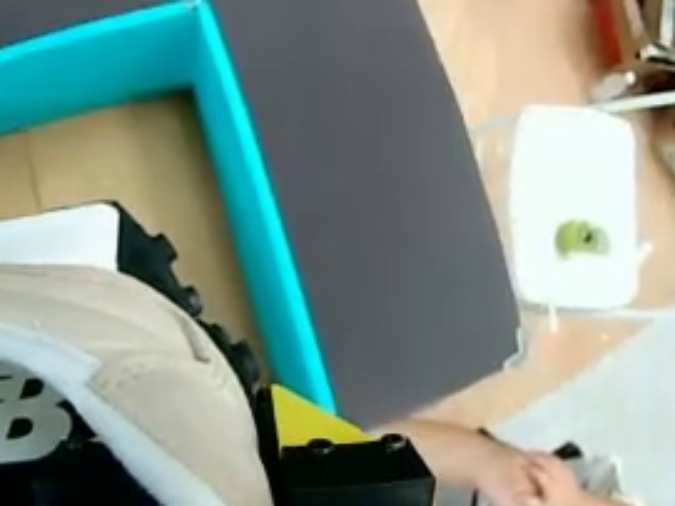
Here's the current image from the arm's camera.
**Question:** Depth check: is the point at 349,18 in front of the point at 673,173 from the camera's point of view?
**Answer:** Yes

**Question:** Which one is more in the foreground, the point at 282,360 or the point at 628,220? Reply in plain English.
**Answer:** The point at 282,360 is in front.

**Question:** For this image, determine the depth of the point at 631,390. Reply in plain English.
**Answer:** 1.595 metres, roughly.

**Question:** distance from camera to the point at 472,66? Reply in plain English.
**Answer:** Roughly 1.388 metres from the viewpoint.

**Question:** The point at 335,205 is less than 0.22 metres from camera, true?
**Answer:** No

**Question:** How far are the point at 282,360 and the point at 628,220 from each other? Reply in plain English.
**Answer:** 0.920 metres or so.

